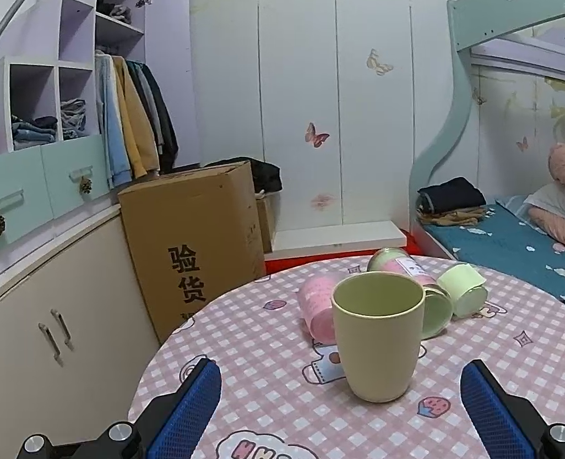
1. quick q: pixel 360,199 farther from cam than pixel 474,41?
Yes.
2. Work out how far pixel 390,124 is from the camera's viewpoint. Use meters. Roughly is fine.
1.7 m.
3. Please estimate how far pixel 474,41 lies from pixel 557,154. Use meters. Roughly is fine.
0.7 m.
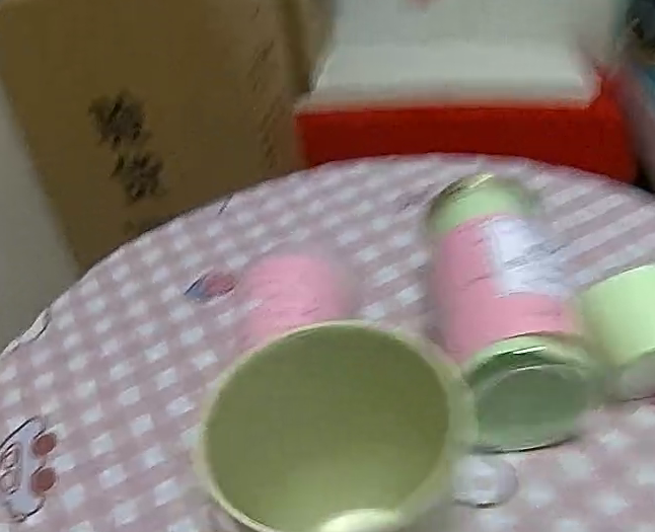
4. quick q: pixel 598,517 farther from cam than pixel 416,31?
No.
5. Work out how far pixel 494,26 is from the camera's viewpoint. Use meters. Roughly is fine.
1.5 m.
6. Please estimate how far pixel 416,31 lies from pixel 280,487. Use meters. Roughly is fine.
1.6 m.
